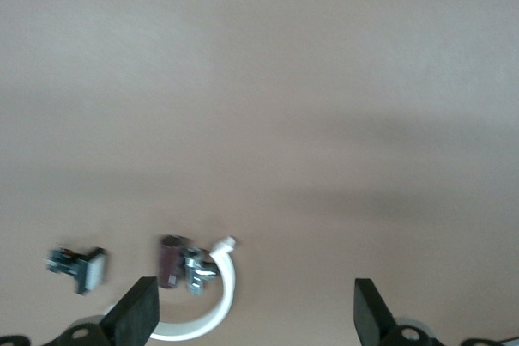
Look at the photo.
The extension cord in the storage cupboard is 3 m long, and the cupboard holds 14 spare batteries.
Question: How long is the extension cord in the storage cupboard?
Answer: 3 m

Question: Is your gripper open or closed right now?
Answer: Your gripper is open.

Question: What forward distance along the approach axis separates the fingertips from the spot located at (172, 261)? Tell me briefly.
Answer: Close to 23.3 cm.

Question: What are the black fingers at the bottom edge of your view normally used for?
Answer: They are used for grasping and holding objects.

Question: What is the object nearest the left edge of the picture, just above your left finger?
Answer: A small black and silvery part

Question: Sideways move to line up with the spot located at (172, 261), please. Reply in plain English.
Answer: Roughly 11.7 cm to the left for the spot located at (172, 261).

